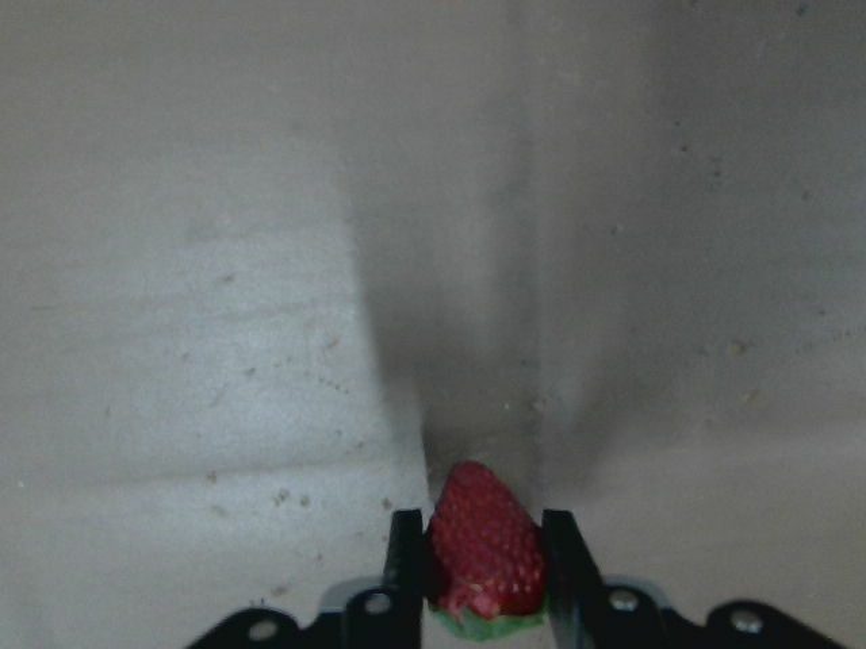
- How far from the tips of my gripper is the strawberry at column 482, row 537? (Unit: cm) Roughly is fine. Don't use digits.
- Two centimetres
